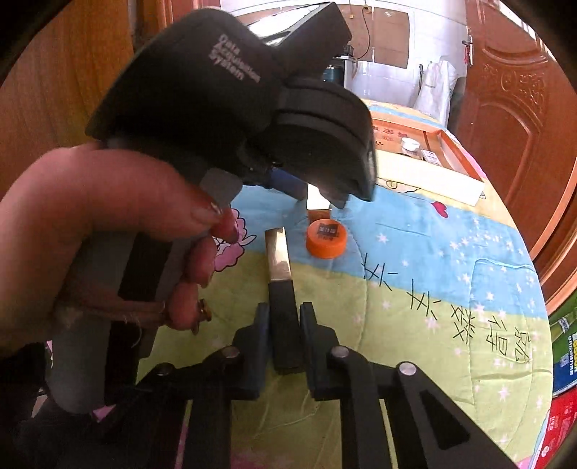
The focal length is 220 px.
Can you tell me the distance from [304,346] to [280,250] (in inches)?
2.70

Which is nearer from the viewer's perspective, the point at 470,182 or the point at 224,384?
the point at 224,384

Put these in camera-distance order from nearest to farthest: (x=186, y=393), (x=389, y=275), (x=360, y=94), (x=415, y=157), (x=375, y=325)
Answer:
(x=186, y=393), (x=375, y=325), (x=389, y=275), (x=415, y=157), (x=360, y=94)

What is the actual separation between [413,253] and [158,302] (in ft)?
0.542

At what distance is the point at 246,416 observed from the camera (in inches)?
3.45

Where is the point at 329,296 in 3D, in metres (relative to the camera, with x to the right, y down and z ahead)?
(0.026, 0.028, 0.134)

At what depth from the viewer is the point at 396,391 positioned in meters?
0.059

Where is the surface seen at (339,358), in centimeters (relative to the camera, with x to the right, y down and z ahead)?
(1.9, 3.9, 7.2)

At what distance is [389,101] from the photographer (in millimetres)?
1565

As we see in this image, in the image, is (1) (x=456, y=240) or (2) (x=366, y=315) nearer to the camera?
(2) (x=366, y=315)

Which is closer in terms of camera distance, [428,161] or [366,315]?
[366,315]

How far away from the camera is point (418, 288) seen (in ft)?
0.427

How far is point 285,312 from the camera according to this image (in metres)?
0.116

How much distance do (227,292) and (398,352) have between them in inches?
4.43

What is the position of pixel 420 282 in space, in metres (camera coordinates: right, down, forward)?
(0.094, 0.021, 0.133)

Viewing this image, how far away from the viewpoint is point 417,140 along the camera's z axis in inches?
12.03

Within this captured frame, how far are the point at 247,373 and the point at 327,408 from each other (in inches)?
2.09

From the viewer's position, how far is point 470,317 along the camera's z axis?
0.359ft

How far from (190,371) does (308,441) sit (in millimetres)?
67

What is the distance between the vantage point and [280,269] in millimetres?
134

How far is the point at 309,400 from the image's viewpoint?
93mm

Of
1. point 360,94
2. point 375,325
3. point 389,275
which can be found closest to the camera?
point 375,325

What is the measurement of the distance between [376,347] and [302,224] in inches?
4.28
